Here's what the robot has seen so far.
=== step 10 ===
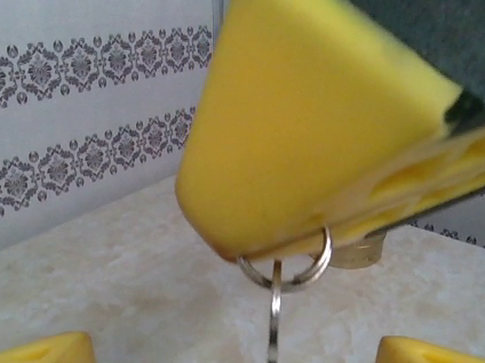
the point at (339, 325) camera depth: 440 millimetres
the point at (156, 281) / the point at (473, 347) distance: 327 millimetres
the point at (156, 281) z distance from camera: 502 millimetres
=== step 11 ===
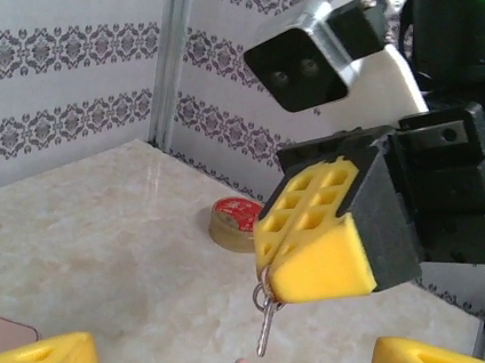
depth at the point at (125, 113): 914 millimetres
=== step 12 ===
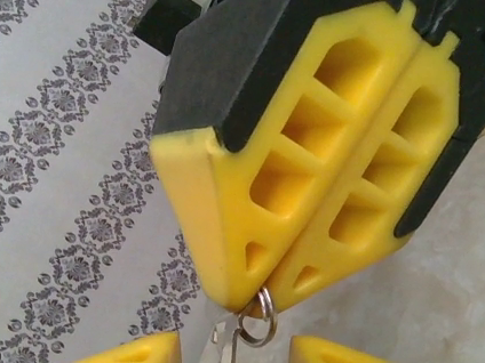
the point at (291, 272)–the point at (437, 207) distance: 423 millimetres
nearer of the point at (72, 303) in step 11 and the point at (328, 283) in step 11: The point at (328, 283) in step 11
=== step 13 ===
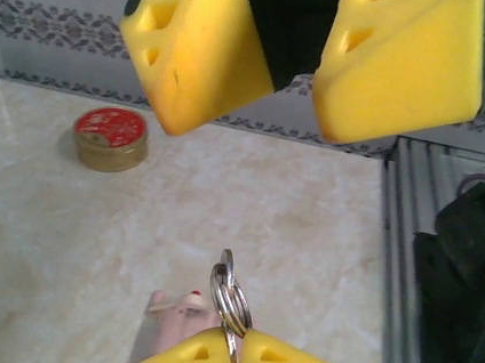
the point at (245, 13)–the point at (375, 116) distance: 72 millimetres
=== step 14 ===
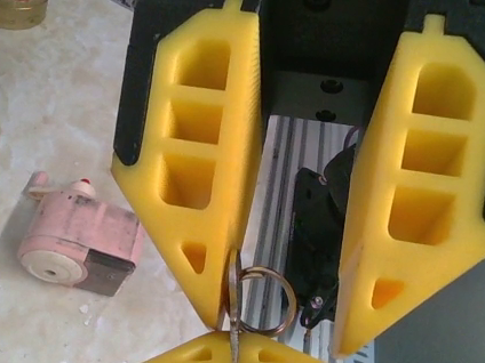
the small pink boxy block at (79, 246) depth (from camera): 339 millimetres
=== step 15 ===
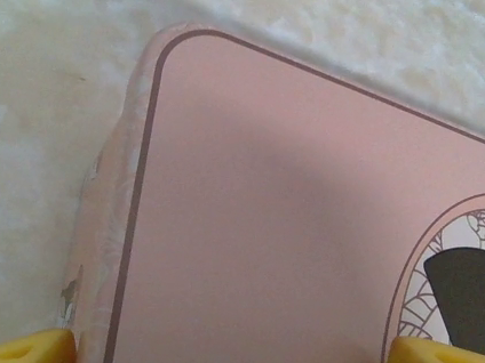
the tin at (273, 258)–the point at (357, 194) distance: 28 millimetres
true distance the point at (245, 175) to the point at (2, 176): 101 millimetres
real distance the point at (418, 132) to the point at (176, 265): 76 millimetres
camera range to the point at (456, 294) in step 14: 617 millimetres
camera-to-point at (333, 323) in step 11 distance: 606 millimetres
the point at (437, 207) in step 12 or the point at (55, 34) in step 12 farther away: The point at (55, 34) in step 12
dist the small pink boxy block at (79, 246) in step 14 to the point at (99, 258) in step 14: 17 millimetres
